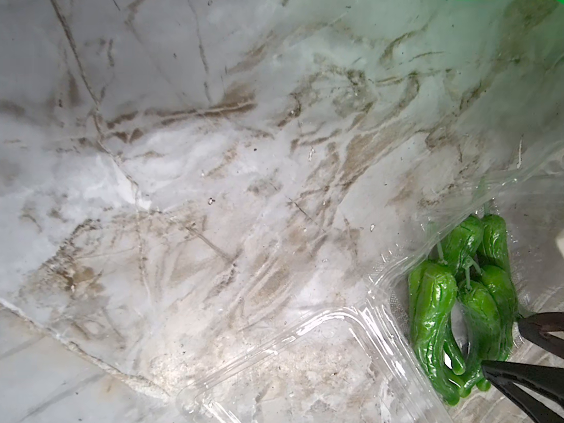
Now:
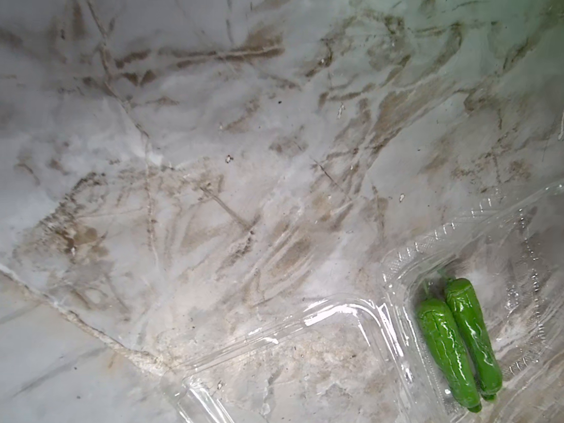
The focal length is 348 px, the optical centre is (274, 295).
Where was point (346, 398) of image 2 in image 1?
[330, 413]
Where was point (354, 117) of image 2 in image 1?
[324, 159]
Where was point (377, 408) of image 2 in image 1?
[361, 421]
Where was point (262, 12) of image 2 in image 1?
[235, 73]
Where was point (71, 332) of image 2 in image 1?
[72, 361]
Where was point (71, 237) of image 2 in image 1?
[71, 276]
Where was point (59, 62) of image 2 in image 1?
[57, 126]
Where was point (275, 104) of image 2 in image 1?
[251, 151]
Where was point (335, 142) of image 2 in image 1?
[308, 182]
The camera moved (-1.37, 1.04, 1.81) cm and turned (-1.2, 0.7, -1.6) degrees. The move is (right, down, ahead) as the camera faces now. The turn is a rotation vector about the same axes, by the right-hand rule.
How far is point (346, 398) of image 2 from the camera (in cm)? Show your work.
Same point in image 1: (330, 413)
Lens distortion: small, but non-square pixels can throw off triangulation
Depth by eye ≈ 24.2 cm
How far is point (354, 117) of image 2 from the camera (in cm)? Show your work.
Same point in image 1: (324, 159)
Lens distortion: small, but non-square pixels can throw off triangulation
Depth by eye ≈ 18.6 cm
